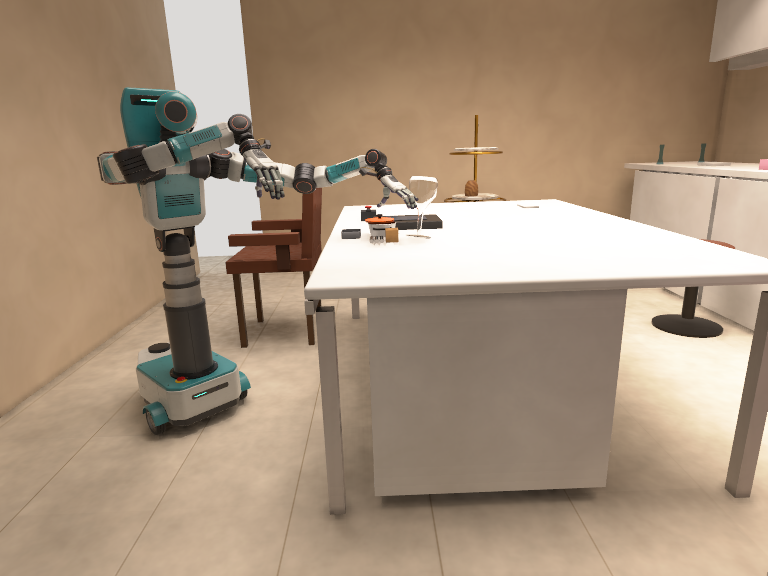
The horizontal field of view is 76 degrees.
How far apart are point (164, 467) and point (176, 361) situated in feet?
1.383

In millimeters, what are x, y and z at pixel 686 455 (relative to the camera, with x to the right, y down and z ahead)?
(1108, 613, 1802)

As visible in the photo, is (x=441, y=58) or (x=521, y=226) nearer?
(x=521, y=226)

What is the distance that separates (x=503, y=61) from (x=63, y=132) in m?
3.367

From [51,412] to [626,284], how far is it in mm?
2426

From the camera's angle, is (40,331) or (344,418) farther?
(40,331)

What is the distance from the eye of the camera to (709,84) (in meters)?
4.327

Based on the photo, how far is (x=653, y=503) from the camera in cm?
156.9

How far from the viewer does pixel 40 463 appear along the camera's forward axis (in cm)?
187.0

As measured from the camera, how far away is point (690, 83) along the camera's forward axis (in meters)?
4.321

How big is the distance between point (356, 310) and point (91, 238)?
66.19 inches

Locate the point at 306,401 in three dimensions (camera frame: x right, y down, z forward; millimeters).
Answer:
(-358, 524, 2271)

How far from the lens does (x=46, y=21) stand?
2619mm

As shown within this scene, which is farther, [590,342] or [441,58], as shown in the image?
[441,58]

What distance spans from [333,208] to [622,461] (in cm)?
335.9

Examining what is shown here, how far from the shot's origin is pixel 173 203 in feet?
6.067

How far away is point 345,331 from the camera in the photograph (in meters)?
3.128

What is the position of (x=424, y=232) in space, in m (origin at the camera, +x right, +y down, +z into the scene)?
(0.175, -0.240, 2.130)

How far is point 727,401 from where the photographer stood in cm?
216.1

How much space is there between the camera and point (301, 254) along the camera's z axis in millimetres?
2759

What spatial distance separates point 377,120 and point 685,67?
2.720m

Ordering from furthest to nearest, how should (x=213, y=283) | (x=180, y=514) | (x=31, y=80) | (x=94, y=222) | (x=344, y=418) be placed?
1. (x=213, y=283)
2. (x=94, y=222)
3. (x=31, y=80)
4. (x=344, y=418)
5. (x=180, y=514)

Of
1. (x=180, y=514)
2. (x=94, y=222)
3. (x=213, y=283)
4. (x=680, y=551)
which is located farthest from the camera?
(x=213, y=283)
